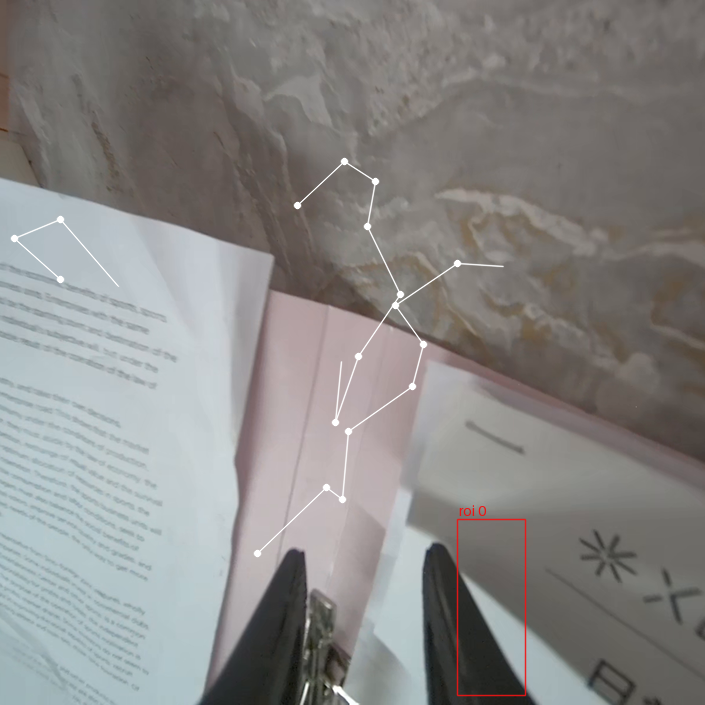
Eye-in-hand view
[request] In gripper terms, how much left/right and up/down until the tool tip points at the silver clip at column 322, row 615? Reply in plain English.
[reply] You'd go 0.009 m left and 0.045 m down.
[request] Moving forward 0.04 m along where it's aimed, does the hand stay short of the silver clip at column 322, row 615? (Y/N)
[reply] N
